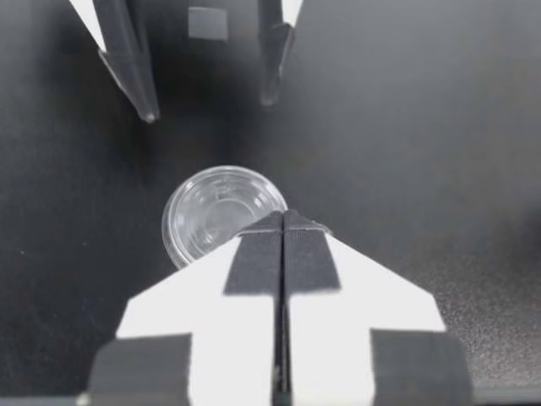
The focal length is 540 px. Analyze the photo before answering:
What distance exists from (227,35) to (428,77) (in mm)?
99

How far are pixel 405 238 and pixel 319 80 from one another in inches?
3.25

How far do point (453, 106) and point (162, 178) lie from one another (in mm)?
142

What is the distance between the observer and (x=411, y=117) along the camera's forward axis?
0.253 meters

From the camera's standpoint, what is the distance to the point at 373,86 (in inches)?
10.04

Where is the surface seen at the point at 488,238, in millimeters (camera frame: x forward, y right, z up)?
(238, 88, -17)

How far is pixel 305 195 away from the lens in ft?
0.743

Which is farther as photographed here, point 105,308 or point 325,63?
point 325,63

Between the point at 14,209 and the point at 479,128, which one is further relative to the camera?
the point at 479,128

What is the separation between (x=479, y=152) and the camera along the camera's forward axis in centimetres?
25.4

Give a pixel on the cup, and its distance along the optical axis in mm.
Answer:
[222, 214], 211 mm

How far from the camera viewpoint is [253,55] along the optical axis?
247 millimetres

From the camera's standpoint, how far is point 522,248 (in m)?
0.240

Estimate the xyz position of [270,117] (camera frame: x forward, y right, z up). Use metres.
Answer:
(0.237, -0.007, 0.036)

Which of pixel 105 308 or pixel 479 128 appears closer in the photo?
pixel 105 308

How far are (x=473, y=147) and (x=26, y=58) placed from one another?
201mm

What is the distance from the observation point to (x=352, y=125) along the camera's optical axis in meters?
0.244

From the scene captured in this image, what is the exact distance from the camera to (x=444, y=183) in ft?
0.798
